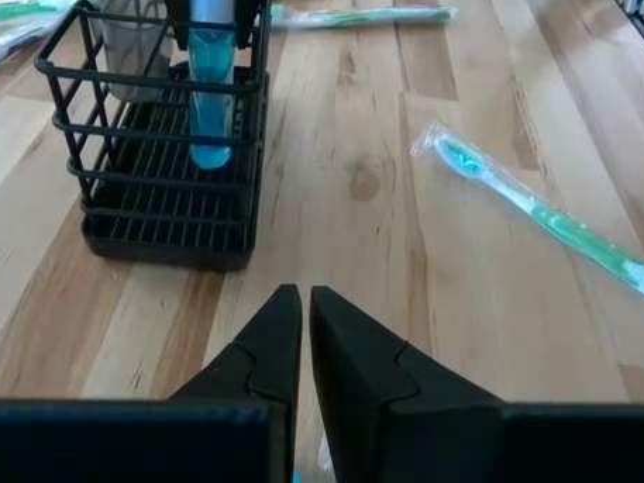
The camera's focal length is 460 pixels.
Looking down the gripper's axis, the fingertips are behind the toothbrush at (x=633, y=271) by 0.113 m.
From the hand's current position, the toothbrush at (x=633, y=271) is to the right.
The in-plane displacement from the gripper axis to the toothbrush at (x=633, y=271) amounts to 0.179 m right and 0.040 m down.
